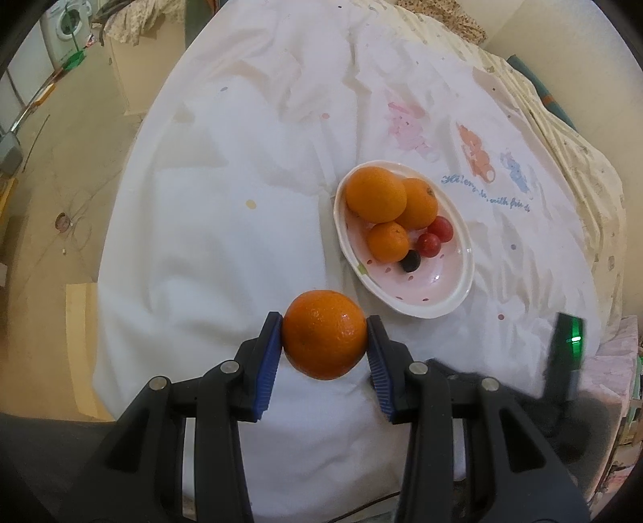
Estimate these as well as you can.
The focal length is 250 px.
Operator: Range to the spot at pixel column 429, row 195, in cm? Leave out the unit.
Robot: 25.3
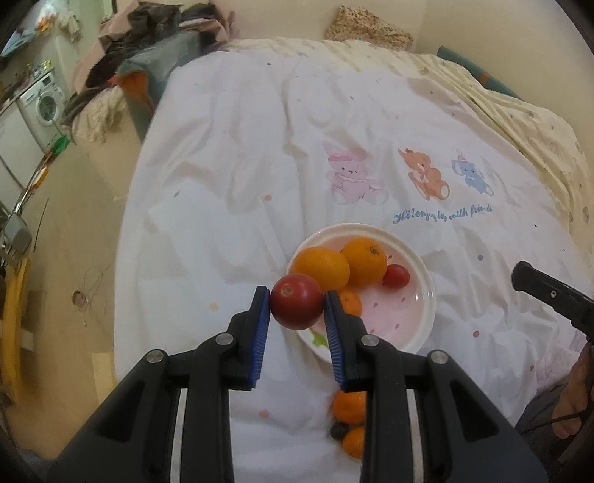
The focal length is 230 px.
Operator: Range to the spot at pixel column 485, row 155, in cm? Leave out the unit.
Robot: 47.6
